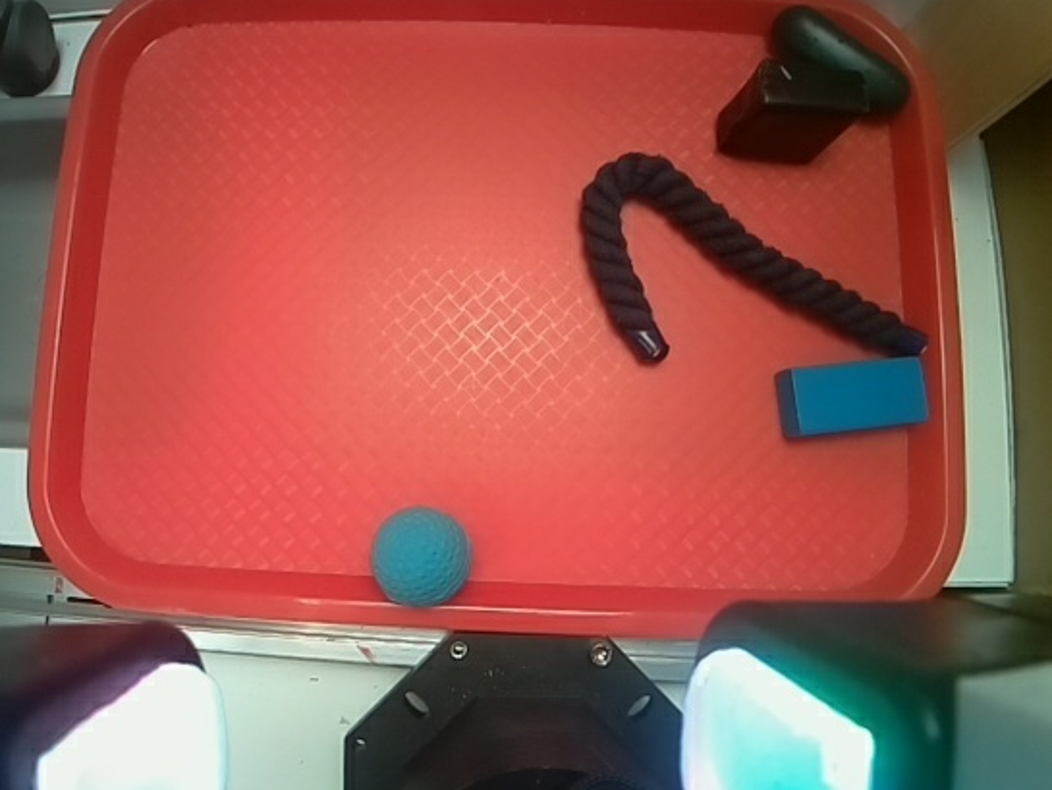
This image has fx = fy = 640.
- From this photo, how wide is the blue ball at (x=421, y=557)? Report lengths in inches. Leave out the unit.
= 1.6
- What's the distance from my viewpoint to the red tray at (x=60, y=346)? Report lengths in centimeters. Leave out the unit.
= 27.3
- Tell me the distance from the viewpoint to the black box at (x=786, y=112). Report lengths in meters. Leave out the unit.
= 0.252
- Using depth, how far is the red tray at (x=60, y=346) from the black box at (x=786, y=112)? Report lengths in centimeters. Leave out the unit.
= 32.5
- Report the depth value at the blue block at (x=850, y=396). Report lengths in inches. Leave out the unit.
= 10.5
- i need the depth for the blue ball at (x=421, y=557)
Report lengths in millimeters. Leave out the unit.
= 250
